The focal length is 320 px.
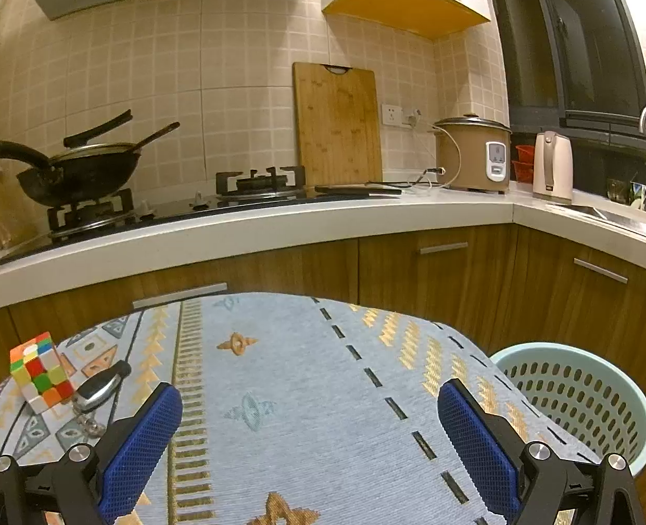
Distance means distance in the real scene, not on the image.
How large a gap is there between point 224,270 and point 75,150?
1.248 feet

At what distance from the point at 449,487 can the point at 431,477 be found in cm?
1.4

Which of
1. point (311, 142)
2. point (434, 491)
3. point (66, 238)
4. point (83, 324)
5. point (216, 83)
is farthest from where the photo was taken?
point (311, 142)

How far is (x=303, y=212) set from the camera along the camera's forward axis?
18.63 inches

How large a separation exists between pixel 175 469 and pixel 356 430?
131 mm

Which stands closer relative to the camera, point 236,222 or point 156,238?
point 156,238

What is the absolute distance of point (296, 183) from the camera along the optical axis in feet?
2.578

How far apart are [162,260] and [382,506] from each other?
388 mm

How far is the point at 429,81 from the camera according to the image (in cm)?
116.1

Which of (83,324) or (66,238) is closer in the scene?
(83,324)

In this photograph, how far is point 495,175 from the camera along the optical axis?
33.70 inches

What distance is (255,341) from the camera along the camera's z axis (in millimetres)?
319

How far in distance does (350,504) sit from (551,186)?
3.655ft

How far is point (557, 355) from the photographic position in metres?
0.372

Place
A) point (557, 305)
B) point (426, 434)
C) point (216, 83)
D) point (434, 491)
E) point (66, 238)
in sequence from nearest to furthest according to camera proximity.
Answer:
point (434, 491) → point (426, 434) → point (66, 238) → point (557, 305) → point (216, 83)

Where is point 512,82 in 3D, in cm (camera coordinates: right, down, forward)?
(89.9, -88.3, 115.3)

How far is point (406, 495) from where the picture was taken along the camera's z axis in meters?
0.147

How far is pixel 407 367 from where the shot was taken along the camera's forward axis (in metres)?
0.266

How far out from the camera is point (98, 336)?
0.335m

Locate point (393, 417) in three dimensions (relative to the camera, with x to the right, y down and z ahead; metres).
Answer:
(0.053, 0.111, 0.210)

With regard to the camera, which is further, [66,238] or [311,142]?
[311,142]

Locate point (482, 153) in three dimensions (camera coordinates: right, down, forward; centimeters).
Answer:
(47.6, -33.6, 84.0)

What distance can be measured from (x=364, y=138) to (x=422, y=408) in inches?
40.73
